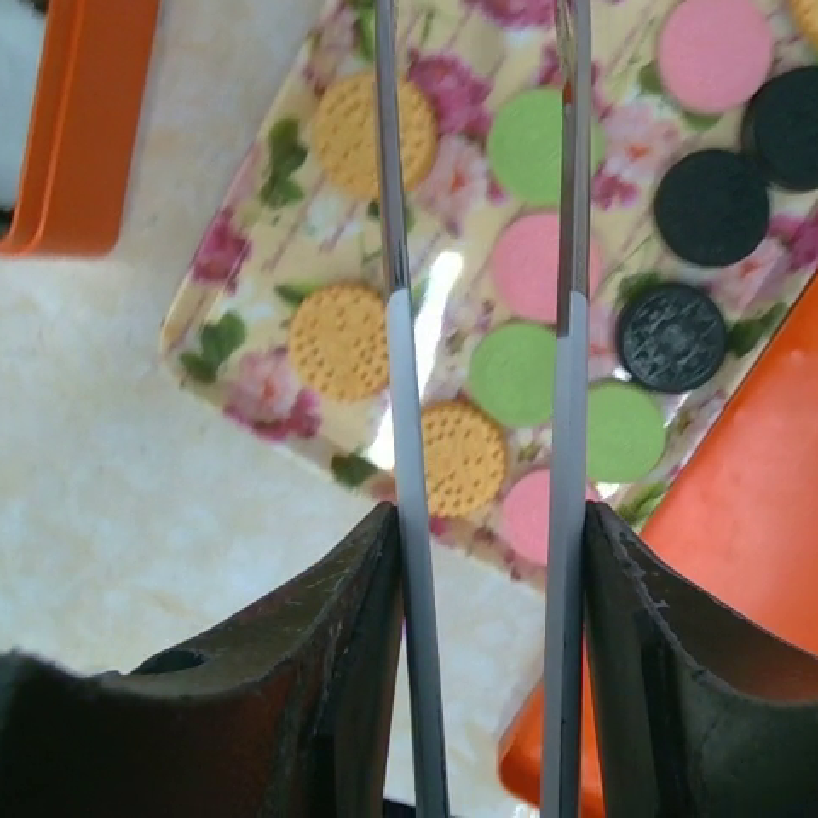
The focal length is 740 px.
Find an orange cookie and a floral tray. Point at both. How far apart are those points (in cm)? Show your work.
Orange cookie: at (338, 324), depth: about 29.9 cm
Floral tray: at (292, 237), depth: about 30.4 cm
Difference in the image plane: about 4.2 cm
Depth difference = 30.4 - 29.9 = 0.5 cm
Straight-line distance = sqrt(difference in the image plane^2 + depth difference^2) = sqrt(4.2^2 + 0.5^2) = 4.2 cm
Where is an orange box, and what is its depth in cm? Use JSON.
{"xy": [62, 222], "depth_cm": 26.8}
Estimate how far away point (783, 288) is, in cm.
29.8
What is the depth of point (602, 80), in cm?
29.1
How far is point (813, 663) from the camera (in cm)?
7.3
